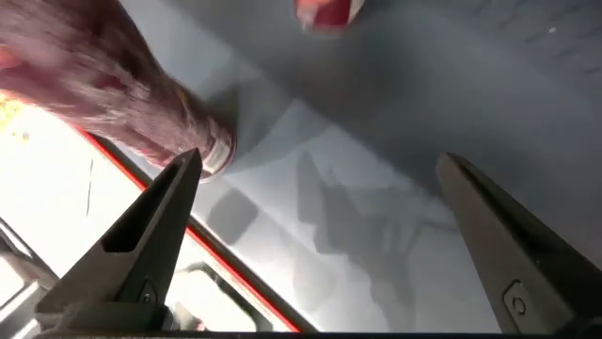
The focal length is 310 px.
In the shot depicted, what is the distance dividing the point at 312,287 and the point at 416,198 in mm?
116

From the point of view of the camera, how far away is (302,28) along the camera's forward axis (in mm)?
310

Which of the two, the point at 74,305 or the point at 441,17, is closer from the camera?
the point at 74,305

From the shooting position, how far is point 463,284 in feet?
0.809

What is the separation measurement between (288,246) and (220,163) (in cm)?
9.3

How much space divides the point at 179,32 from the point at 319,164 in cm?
20.4

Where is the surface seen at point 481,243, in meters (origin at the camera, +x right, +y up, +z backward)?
(0.056, -0.023, -0.095)

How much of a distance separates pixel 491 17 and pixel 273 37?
0.666 ft

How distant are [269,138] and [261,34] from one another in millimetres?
112

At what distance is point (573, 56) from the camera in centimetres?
26.1

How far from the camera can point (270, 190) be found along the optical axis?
0.905 ft

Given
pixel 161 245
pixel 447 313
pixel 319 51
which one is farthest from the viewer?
pixel 319 51

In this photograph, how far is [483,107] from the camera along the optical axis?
0.277 meters

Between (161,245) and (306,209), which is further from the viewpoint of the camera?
(306,209)

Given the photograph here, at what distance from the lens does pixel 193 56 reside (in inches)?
12.35

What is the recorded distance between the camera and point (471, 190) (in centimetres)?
9.8

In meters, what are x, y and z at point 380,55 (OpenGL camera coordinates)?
(0.078, 0.108, -0.296)

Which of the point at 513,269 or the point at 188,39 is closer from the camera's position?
the point at 513,269

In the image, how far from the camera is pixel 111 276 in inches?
2.66

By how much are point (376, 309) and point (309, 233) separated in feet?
0.264

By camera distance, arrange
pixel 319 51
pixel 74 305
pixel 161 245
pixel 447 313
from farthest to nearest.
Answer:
pixel 319 51 → pixel 447 313 → pixel 161 245 → pixel 74 305

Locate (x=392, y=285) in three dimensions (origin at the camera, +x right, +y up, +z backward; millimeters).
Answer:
(76, -96, -250)

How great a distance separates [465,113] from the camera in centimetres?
27.7
